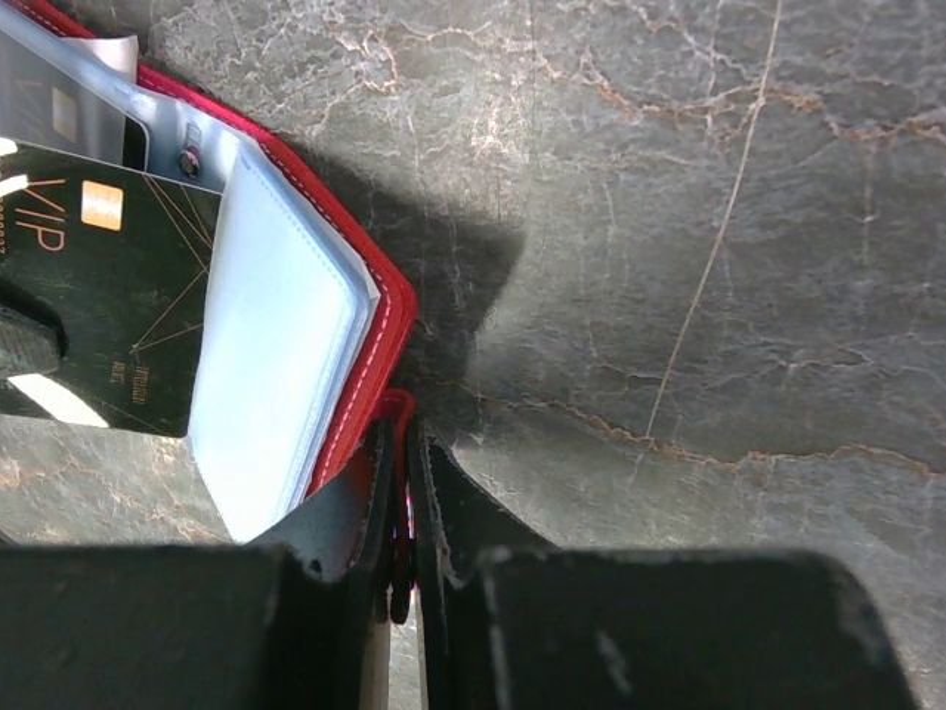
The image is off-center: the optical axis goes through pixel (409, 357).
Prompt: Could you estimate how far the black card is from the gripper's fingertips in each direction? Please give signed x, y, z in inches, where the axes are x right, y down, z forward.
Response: (-3.0, -1.9, 0.2)

